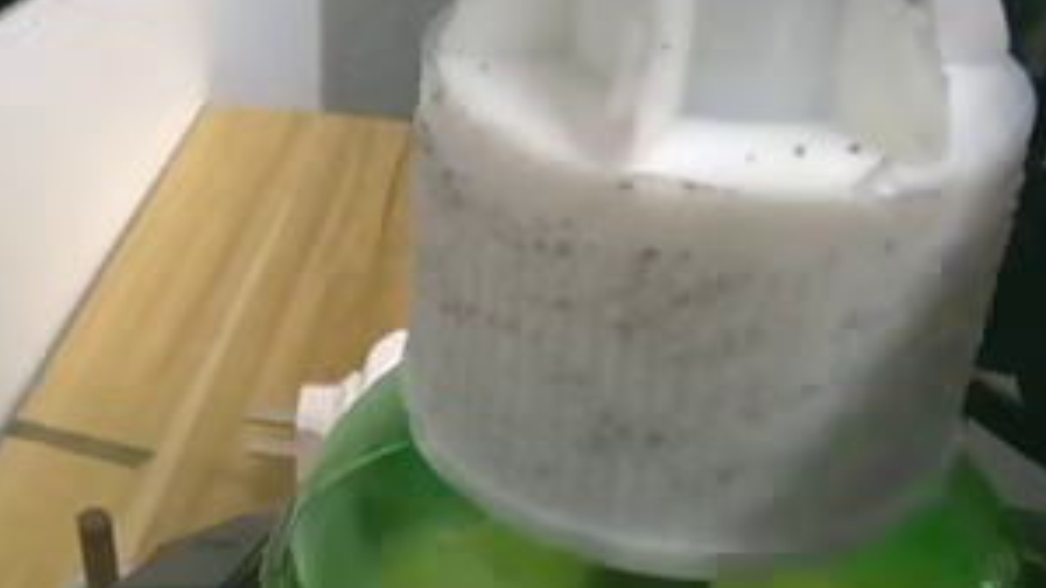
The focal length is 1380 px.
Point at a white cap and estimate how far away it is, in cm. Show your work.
Position in the image: (722, 127)
Edges: (427, 67), (1031, 100)
Apparent size = √((1031 − 427)² + (100 − 67)²) = 605 px
Physical size ≈ 2.4 cm
Depth = focal length × physical size / apparent size = 1380 × 2.4 / 605 = 5.5 cm
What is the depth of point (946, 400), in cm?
6.0
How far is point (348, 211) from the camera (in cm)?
55.2
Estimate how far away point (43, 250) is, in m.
0.43
